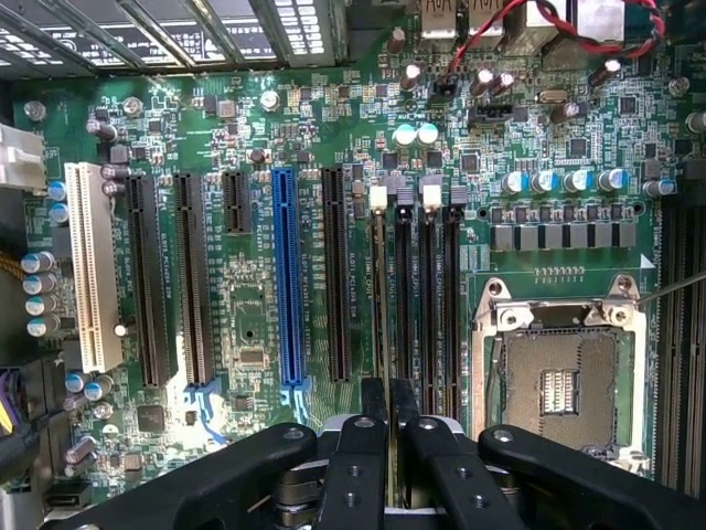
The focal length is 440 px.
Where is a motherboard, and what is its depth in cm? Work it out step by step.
Position in the image: (268, 240)
Opposite edges: (51, 268), (661, 240)
Size in pixels = sqrt((661 - 51)^2 + (268 - 240)^2) = 611 px
Real size ≈ 26.8 cm
Depth = focal length * real size / size in pixels = 440 * 26.8 / 611 = 19.3 cm
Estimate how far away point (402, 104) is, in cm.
18.3
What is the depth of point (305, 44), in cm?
16.1
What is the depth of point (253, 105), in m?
0.185
